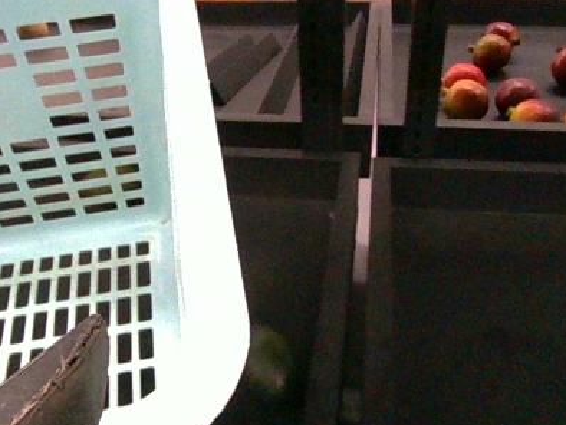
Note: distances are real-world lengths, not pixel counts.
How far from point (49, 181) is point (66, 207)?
21 millimetres

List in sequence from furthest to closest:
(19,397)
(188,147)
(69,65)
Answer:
1. (69,65)
2. (188,147)
3. (19,397)

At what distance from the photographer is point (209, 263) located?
17.8 centimetres

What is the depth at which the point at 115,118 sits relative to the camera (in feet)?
1.225

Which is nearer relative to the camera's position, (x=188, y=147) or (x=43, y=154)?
(x=188, y=147)

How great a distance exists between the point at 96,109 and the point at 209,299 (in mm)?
231

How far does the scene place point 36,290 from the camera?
15.28 inches

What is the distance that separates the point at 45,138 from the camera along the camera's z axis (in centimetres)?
37.1

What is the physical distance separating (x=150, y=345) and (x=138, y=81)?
0.163 meters

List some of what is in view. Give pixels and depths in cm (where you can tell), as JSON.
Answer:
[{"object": "basket", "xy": [197, 234], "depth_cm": 18.6}, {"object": "dark divider", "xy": [335, 306]}]

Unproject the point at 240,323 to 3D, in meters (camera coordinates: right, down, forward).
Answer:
(-0.012, 0.031, 0.161)

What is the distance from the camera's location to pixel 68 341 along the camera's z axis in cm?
8.9

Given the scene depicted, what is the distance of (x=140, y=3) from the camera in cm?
32.7

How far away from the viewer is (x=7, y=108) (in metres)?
0.353

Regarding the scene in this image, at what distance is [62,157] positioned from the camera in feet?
1.234

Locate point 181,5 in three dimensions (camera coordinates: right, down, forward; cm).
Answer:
(-4.9, -10.0, 27.7)

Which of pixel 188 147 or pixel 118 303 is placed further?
pixel 118 303

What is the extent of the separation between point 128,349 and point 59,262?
95 mm
